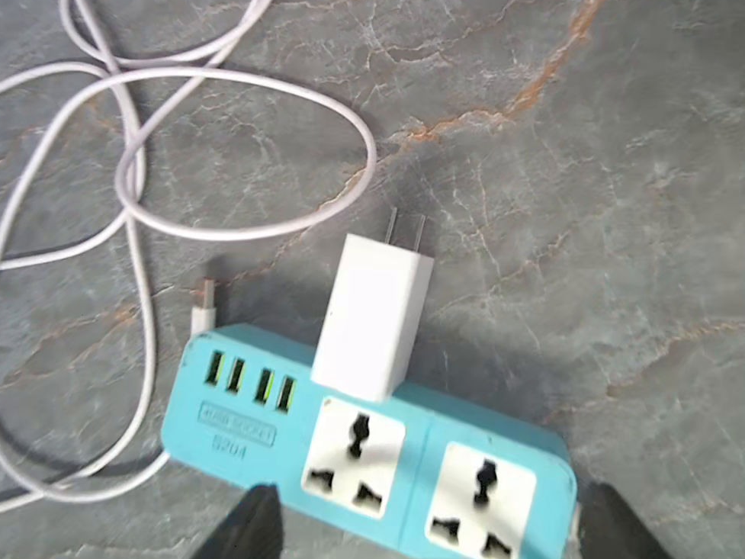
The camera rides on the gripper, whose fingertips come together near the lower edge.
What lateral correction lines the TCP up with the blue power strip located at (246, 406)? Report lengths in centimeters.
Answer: 7.0cm left, more or less.
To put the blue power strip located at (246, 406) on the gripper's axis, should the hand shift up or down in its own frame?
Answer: Move the gripper down.
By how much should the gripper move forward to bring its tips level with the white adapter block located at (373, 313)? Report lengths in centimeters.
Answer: 8.6cm forward.
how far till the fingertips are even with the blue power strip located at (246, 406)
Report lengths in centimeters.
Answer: About 8.6cm along the axis.
